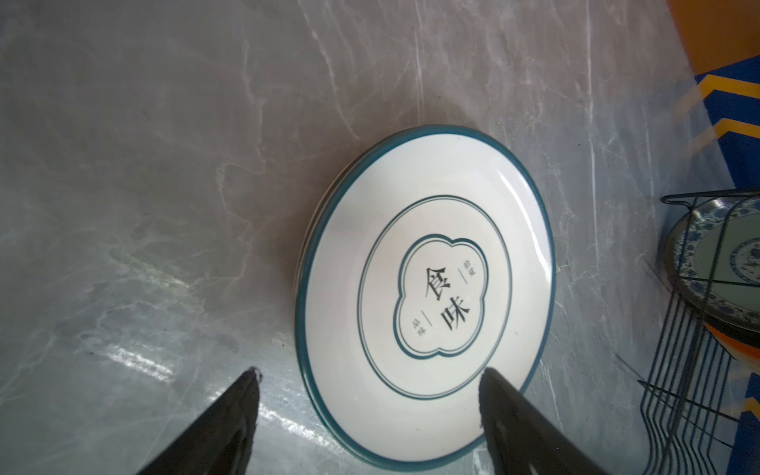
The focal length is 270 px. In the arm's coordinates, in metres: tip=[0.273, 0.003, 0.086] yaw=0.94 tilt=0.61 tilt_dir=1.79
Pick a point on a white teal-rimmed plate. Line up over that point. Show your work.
White teal-rimmed plate: pixel (426, 276)
Where the gripper would land: (333, 341)
Gap right in the image ≈ 0.058 m
Gap up in the image ≈ 0.025 m
Image right, in the arm's axes = (cos(yaw), sin(yaw)) = (cos(0.94), sin(0.94)) = (0.590, 0.808)
Image up, in the arm's axes = (-sin(yaw), cos(yaw)) = (-0.808, 0.590)
Move = gap right × image right + gap up × image up = 0.058 × (0.590, 0.808) + 0.025 × (-0.808, 0.590) = (0.014, 0.062) m
Target = tip + move = (0.273, 0.003) + (0.014, 0.062) = (0.287, 0.065) m
Length of the move = √(0.014² + 0.062²) = 0.064 m
Already lined up (within 0.02 m)? 0.064 ≥ 0.02, so no
